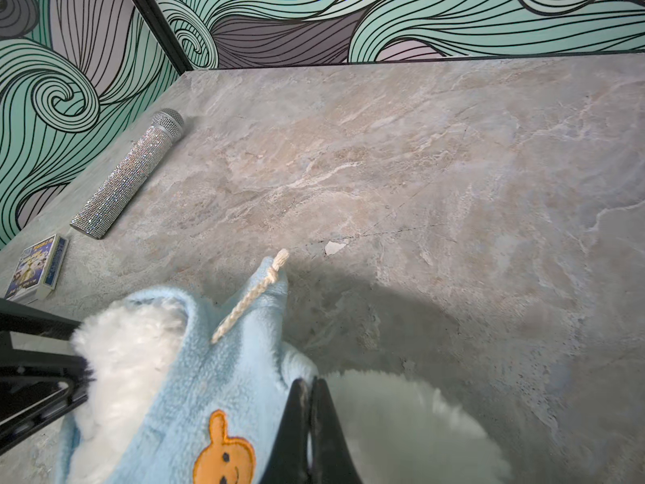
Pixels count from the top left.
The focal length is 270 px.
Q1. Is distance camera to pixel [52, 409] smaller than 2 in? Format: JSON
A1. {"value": false}

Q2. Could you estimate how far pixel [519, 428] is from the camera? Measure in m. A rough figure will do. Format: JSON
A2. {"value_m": 0.17}

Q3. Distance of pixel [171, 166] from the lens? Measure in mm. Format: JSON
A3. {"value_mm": 429}

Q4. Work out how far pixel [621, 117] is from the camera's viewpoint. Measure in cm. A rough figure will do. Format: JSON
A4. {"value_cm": 27}

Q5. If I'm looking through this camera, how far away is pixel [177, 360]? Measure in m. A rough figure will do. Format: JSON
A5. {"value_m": 0.12}

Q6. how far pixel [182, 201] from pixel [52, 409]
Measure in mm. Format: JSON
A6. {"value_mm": 285}

